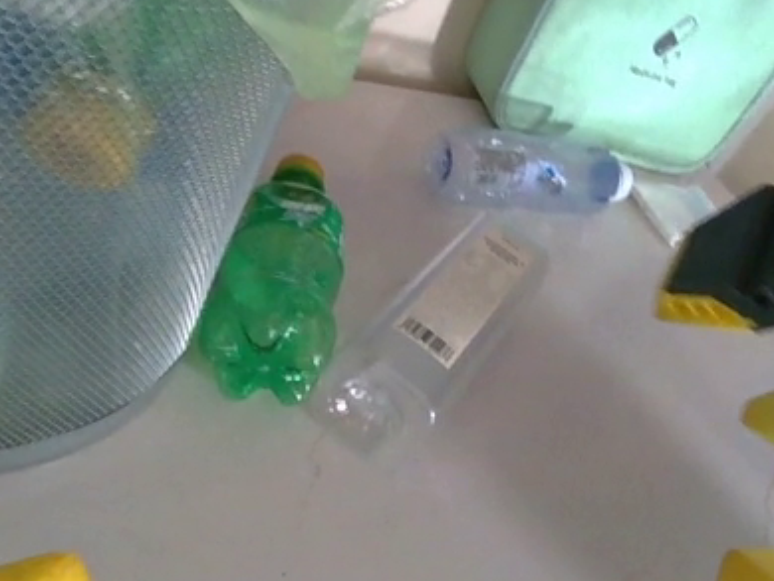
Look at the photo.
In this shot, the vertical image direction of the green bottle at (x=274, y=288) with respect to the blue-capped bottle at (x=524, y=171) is down.
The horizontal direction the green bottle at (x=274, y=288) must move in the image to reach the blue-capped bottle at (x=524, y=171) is right.
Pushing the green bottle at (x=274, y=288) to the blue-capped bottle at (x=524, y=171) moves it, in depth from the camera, farther
